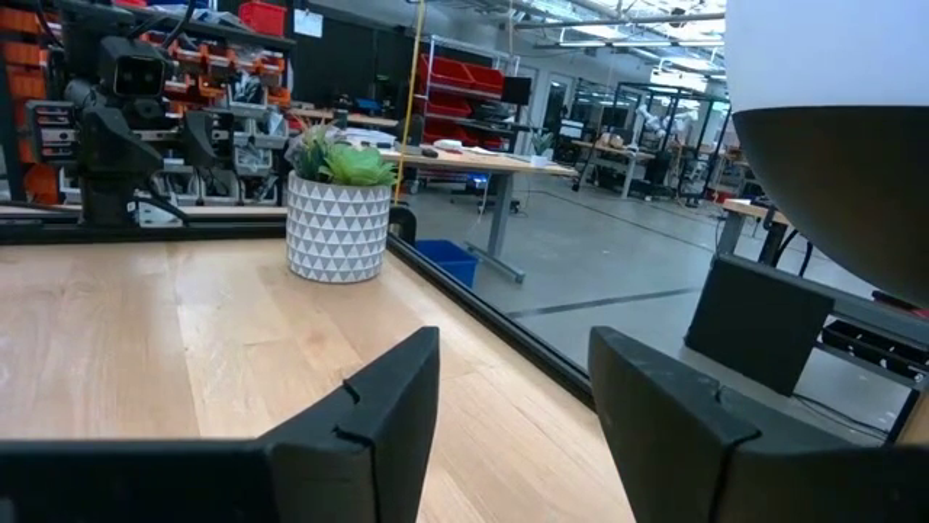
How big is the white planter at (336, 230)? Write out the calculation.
Real span ≈ 12.4 cm
Endpoints: (286, 225), (385, 236)
Span in the image = √((385 − 286)² + (236 − 225)²) = 100 px
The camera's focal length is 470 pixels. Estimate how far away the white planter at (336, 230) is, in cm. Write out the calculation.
Depth = focal length × real span / span in the image = 470 × 12.4 / 100 = 58.3 cm
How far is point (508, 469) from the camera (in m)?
0.336
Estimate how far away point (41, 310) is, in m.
0.435
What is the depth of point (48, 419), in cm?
31.3
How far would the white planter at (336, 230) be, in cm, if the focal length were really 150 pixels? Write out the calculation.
Depth = focal length × real span / span in the image = 150 × 12.4 / 100 = 18.6 cm
